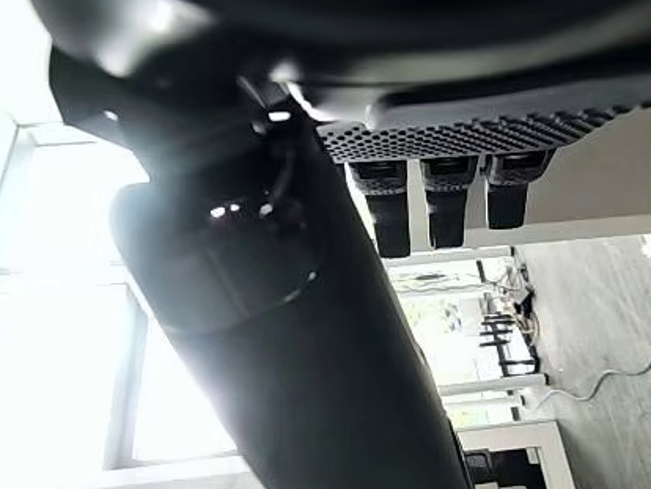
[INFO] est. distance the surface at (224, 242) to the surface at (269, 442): 3.5 centimeters
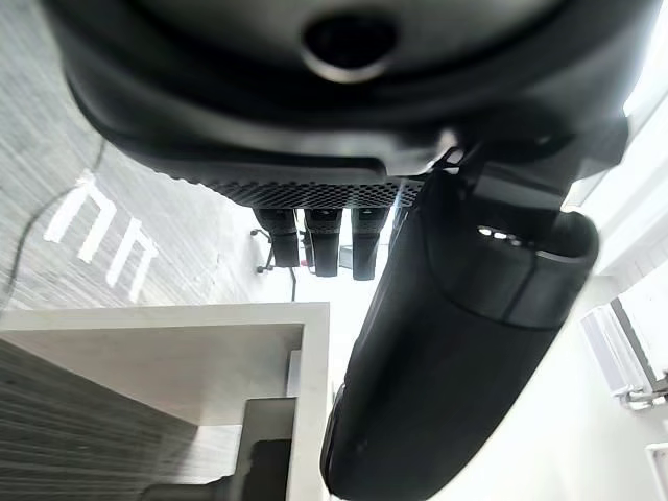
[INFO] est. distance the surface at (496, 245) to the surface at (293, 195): 5.2 centimeters
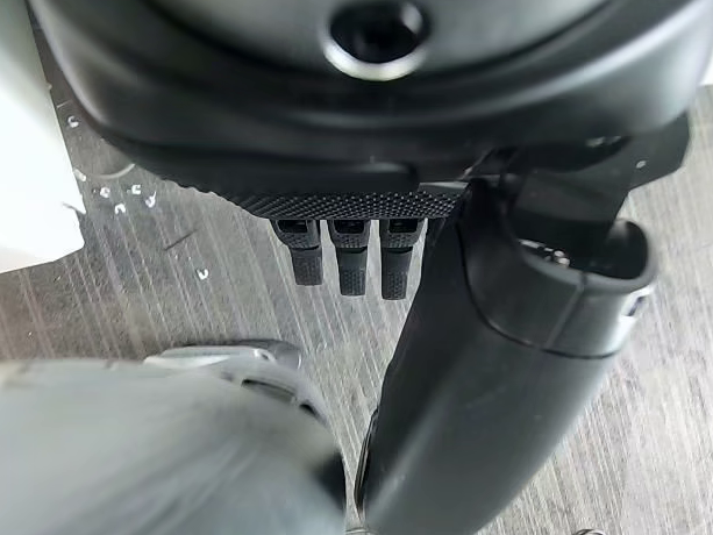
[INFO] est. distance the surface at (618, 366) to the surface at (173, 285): 81.6 centimeters
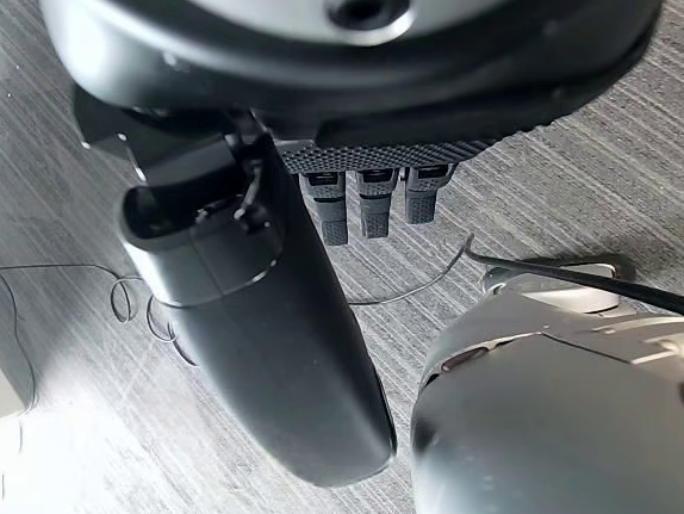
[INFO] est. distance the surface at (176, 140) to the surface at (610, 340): 20.8 centimeters
